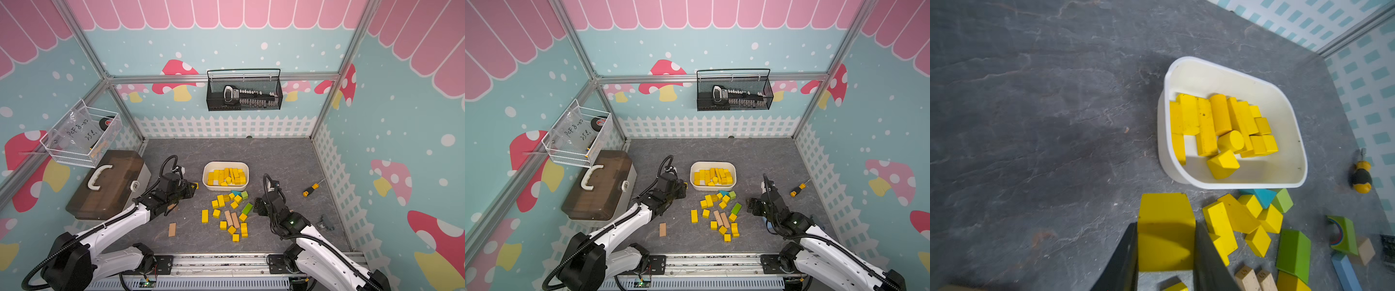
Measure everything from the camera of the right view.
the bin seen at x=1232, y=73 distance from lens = 9.7 in
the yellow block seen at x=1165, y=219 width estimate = 1.1 in
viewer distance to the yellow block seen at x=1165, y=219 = 3.2 in
